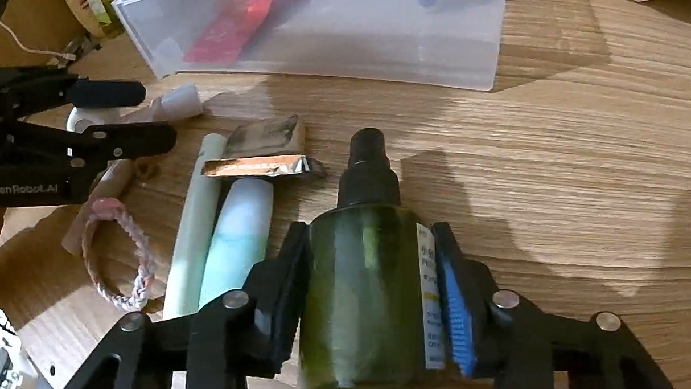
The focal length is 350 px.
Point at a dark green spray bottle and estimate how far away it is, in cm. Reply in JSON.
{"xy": [371, 327], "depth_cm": 7.8}
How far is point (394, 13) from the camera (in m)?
0.154
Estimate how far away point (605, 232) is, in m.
0.115
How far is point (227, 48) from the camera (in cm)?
20.7
